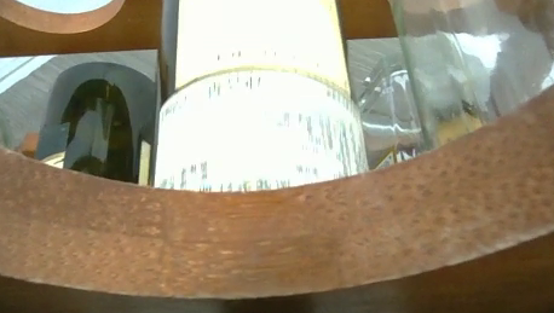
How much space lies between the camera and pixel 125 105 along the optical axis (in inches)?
11.83

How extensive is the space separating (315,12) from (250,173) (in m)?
0.071

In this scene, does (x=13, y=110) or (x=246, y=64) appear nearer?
(x=246, y=64)

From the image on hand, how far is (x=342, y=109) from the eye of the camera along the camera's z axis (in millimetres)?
136

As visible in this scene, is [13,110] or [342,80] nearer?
[342,80]

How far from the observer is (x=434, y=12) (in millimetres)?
221

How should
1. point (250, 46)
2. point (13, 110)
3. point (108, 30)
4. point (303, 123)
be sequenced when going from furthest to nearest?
point (13, 110), point (108, 30), point (250, 46), point (303, 123)

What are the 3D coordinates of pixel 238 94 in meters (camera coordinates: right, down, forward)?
(-0.009, -0.015, 0.130)

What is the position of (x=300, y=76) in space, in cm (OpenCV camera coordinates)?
(0.6, -2.0, 13.7)

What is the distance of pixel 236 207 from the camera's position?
68mm

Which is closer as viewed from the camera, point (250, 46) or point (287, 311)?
point (287, 311)

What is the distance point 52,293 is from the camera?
5.7 centimetres

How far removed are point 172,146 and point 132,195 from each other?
66mm

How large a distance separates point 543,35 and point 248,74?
0.124 metres

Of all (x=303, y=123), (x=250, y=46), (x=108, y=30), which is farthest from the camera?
(x=108, y=30)

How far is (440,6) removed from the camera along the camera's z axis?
0.722 feet

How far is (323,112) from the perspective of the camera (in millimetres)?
129

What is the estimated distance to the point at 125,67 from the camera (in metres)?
0.323

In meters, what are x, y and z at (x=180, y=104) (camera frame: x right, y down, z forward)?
(-0.026, -0.014, 0.139)

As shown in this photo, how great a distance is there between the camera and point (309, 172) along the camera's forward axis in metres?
0.113

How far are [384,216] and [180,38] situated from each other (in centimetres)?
11.5

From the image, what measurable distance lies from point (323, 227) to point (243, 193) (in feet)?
0.039
